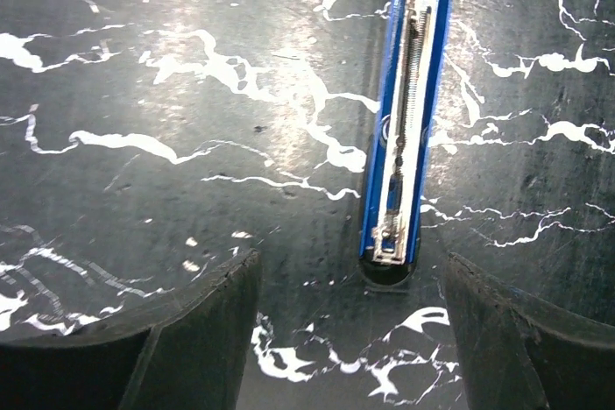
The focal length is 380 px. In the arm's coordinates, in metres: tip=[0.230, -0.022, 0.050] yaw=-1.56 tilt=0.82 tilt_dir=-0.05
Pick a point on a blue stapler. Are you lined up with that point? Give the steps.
Blue stapler: at (420, 16)
Going straight down, the gripper lands at: (347, 245)
Offset right in the picture ≈ 0.032 m
Offset up in the picture ≈ 0.107 m
Picture right, in the arm's axes = (cos(yaw), sin(yaw)) = (cos(-1.56), sin(-1.56)) = (0.011, -1.000)
Picture up, in the arm's axes = (-sin(yaw), cos(yaw)) = (1.000, 0.011)
Move = offset right × picture right + offset up × picture up = 0.032 × (0.011, -1.000) + 0.107 × (1.000, 0.011) = (0.107, -0.031) m
New position = tip + move = (0.230, -0.022) + (0.107, -0.031) = (0.337, -0.053) m
Distance to move = √(0.107² + (-0.031)²) = 0.111 m
Lined up (within 0.02 m)? 0.111 ≥ 0.02, so no
